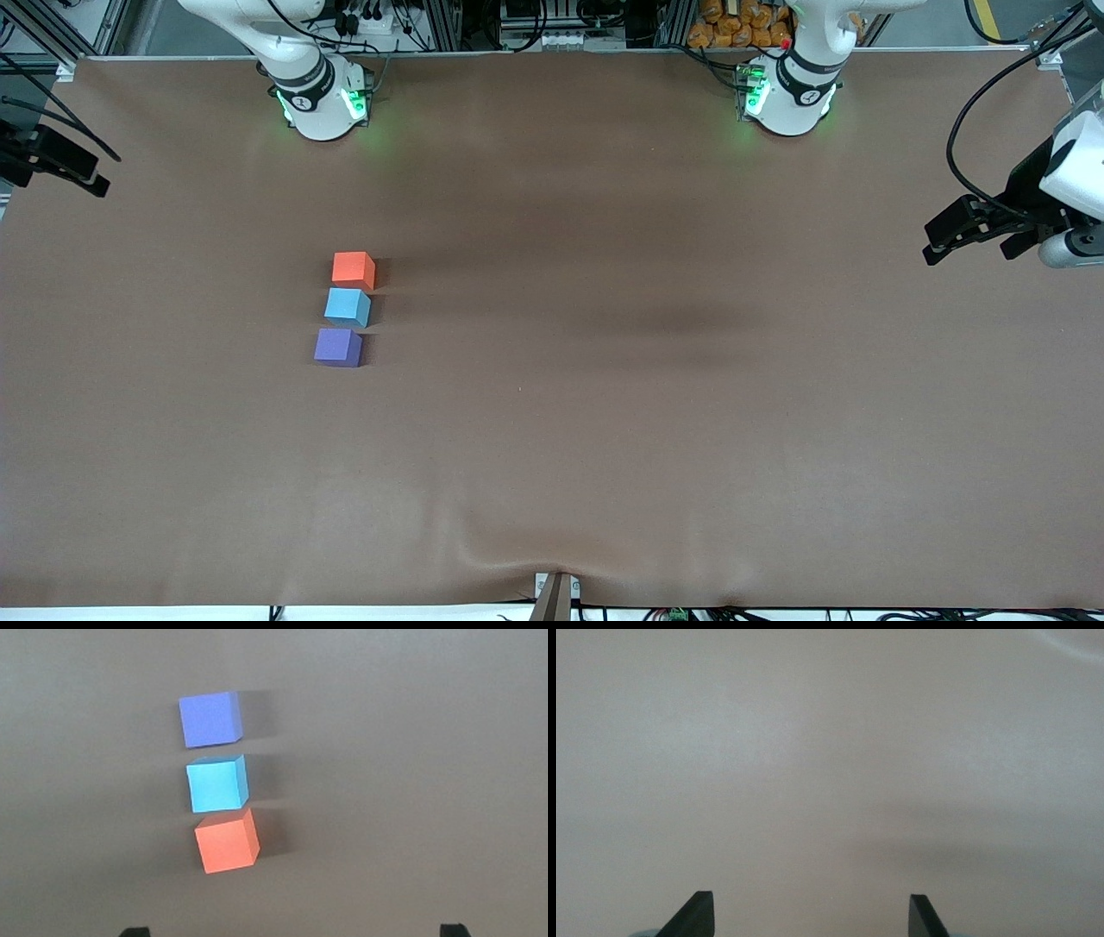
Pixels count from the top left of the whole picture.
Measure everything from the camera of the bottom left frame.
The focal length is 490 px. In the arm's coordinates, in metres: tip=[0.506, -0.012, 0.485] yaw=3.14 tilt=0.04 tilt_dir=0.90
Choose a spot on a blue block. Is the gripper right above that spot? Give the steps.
Blue block: pixel (219, 783)
Going straight down, the gripper lands at: (326, 746)
Gap right in the image ≈ -0.129 m
Gap up in the image ≈ -0.035 m
Image right, in the arm's axes = (cos(yaw), sin(yaw)) = (cos(3.14), sin(3.14)) = (-1.000, 0.002)
Image up, in the arm's axes = (-sin(yaw), cos(yaw)) = (-0.002, -1.000)
Move = gap right × image right + gap up × image up = -0.129 × (-1.000, 0.002) + (-0.035) × (-0.002, -1.000) = (0.129, 0.035) m
Target = tip + move = (0.506, -0.012) + (0.129, 0.035) = (0.635, 0.023) m
Length of the move = √(0.129² + 0.035²) = 0.134 m
Lined up (within 0.02 m)? 0.134 ≥ 0.02, so no
